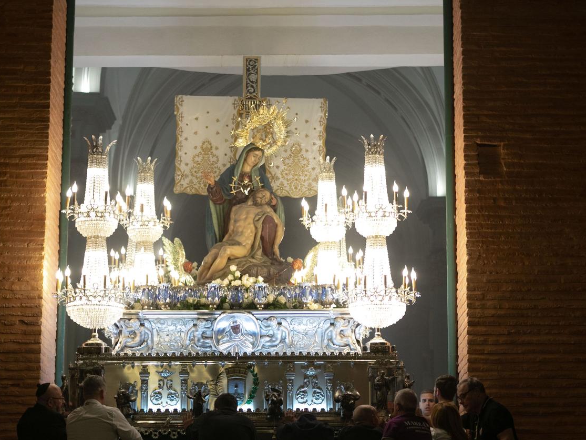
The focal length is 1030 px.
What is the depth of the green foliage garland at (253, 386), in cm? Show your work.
Edge pixels: (253, 365), (249, 403)
Real size ≈ 37.2 cm
Size in the image = √((253 - 249)² + (403 - 365)²) = 38 px
Depth = focal length × real size / size in the image = 1030 × 37.2 / 38 = 1008.3 cm
